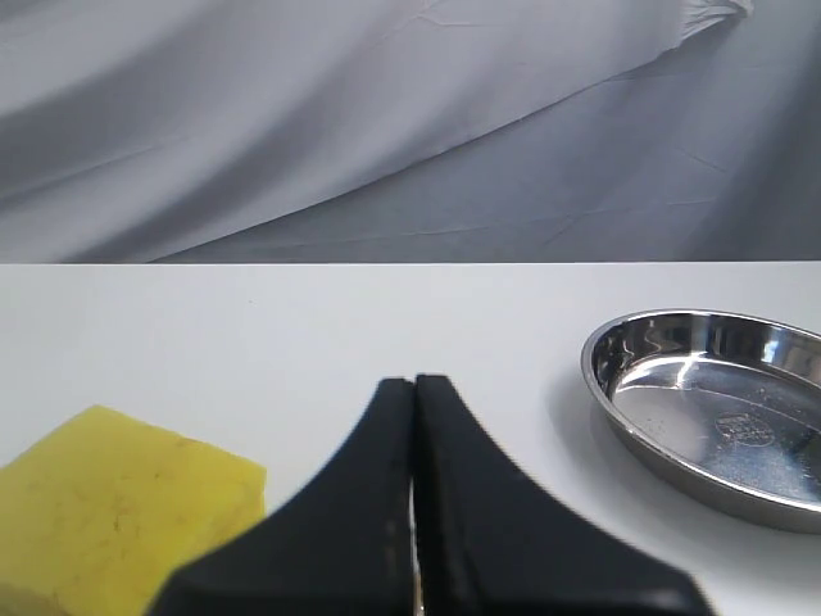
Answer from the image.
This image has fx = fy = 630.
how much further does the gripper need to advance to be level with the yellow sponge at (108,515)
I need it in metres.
Around 0.126 m

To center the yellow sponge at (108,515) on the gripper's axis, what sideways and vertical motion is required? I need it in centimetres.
13.4 cm left, then 12.4 cm down

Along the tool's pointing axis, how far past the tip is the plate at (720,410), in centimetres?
Around 28.6 cm

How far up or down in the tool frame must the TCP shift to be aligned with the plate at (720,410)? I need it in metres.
0.171 m down

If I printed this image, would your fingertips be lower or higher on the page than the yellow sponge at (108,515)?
Higher

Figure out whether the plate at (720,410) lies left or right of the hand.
Right

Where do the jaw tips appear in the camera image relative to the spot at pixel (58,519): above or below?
Above

